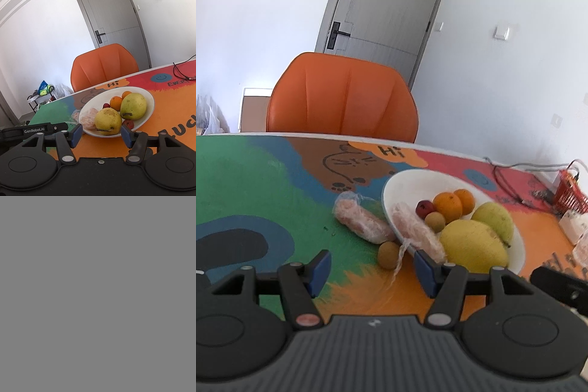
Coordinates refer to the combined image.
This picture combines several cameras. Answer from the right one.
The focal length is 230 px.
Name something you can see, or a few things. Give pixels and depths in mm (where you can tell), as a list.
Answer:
- plastic-wrapped peeled fruit (360,218): 235 mm
- red basket (573,196)
- orange chair (344,100): 658 mm
- greener pear (494,219): 248 mm
- small dark red fruit (425,208): 283 mm
- yellow pear (473,246): 197 mm

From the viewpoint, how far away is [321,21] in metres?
1.217

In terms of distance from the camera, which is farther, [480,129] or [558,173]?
[480,129]

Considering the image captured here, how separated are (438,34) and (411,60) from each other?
347mm

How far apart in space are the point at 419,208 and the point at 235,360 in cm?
26.3

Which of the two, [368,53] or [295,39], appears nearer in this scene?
[295,39]

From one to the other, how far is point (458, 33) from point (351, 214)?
1.650 meters

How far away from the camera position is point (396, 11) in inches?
52.86

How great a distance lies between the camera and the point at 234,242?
17.6 cm

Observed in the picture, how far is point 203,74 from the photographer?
41.29 inches

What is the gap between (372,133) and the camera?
719 millimetres

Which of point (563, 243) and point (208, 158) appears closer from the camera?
point (208, 158)

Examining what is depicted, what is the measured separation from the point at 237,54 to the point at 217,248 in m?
1.736

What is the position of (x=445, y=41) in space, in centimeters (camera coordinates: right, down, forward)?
(43.0, -117.4, 137.8)

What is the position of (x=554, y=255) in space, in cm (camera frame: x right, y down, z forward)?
(32.5, 11.3, 34.5)

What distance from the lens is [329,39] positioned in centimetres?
133.5

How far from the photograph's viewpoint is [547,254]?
0.336m

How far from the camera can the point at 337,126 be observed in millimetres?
681
